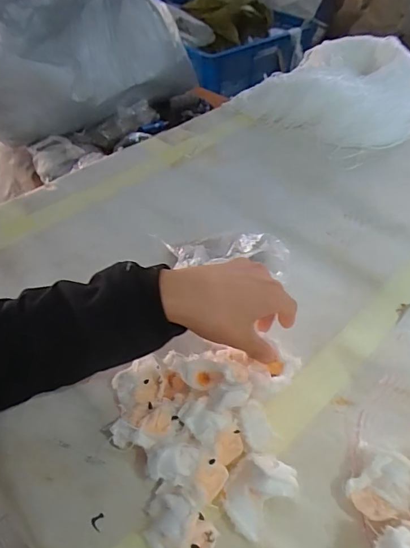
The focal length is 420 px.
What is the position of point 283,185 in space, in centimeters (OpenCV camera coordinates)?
(12.9, -14.6, 69.7)

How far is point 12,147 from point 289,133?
0.63 metres

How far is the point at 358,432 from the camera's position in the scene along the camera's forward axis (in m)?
0.41

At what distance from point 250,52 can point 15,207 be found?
1316 mm

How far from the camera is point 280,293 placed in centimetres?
36.9

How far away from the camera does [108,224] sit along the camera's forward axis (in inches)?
25.43

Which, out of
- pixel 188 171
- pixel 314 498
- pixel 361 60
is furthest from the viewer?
pixel 361 60

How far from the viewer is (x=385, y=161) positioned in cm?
73.7

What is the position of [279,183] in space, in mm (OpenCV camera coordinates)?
(124, -148, 700)

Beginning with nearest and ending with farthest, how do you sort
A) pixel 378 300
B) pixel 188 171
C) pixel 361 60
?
pixel 378 300
pixel 188 171
pixel 361 60

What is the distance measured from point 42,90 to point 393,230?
71.7 cm

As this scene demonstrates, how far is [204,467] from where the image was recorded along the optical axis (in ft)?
1.13

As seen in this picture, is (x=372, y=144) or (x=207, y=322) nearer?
(x=207, y=322)

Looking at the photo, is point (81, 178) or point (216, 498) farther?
point (81, 178)

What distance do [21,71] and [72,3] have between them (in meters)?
0.18

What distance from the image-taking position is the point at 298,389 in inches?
17.50

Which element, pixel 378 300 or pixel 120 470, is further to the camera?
pixel 378 300

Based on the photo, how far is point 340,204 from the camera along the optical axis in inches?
25.57

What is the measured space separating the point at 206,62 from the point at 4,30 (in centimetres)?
87.1

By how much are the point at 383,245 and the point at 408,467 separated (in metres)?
0.34

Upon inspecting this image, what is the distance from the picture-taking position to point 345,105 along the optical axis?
758 millimetres

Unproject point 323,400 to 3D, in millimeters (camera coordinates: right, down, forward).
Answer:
(126, 134, 440)

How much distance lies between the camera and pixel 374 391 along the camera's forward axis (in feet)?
1.45
